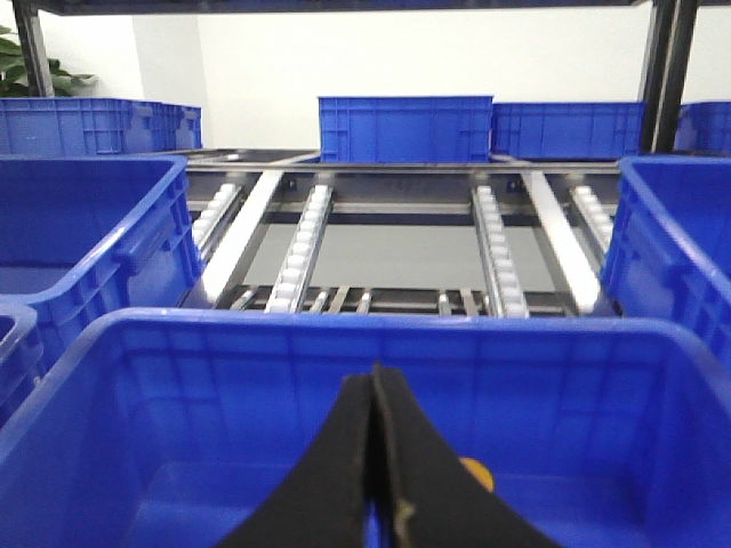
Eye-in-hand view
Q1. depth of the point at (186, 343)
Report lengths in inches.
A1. 16.5 inches.

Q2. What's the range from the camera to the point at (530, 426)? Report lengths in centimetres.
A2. 43.7 centimetres.

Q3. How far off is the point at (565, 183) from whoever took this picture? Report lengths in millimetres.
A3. 974 millimetres.

